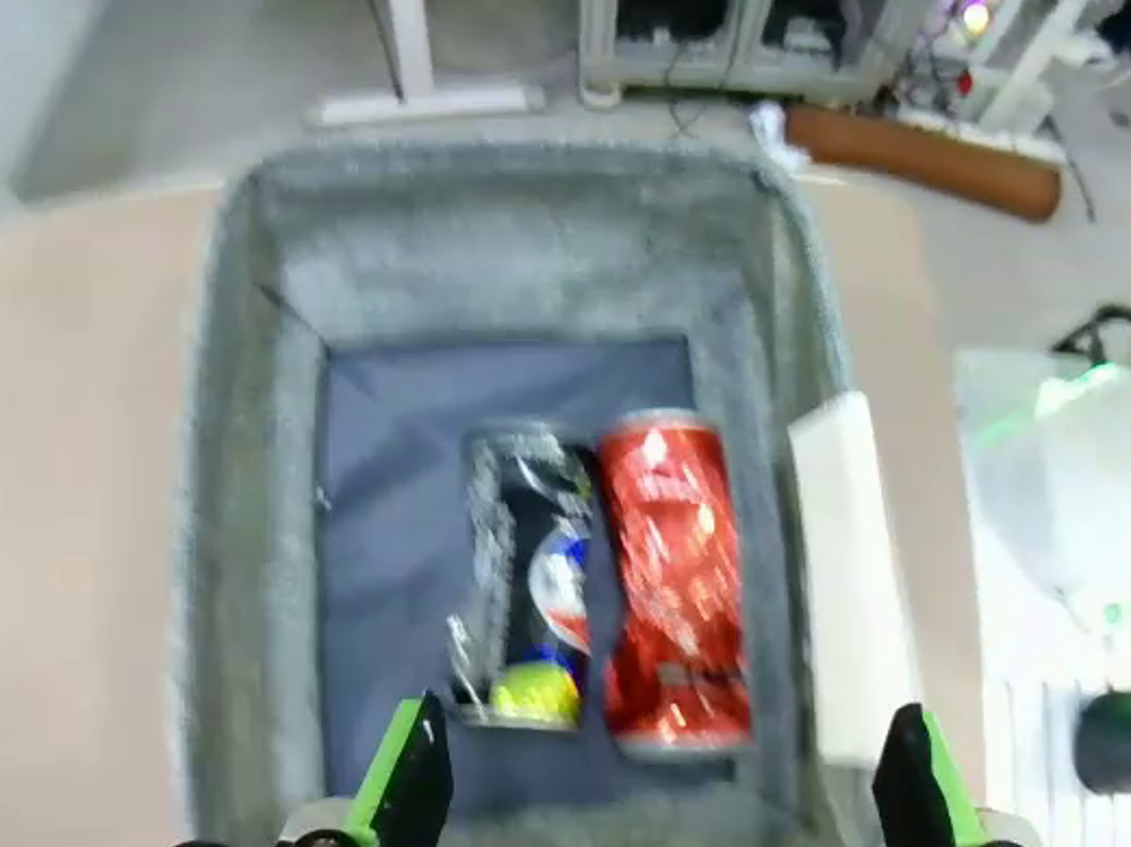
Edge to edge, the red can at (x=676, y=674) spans 43 mm.
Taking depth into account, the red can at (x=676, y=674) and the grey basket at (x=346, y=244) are 217 mm apart.
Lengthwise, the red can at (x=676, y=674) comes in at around 125 mm.
